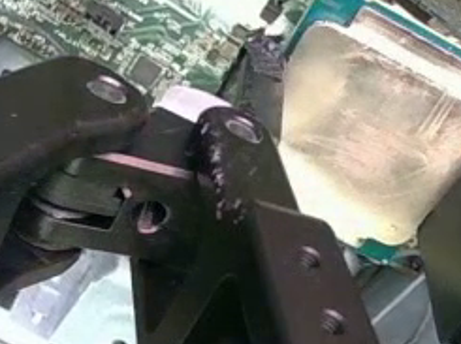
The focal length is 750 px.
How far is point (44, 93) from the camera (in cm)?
9.6
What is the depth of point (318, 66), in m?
0.139
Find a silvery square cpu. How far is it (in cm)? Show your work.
Location: (386, 126)
Opposite edges: (284, 71), (458, 176)
Apparent size = sqrt((458 - 284)^2 + (176 - 71)^2) = 203 px
Physical size ≈ 4.1 cm
Distance from the camera = focal length * physical size / apparent size = 750 * 4.1 / 203 = 15.1 cm
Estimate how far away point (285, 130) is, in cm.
14.6
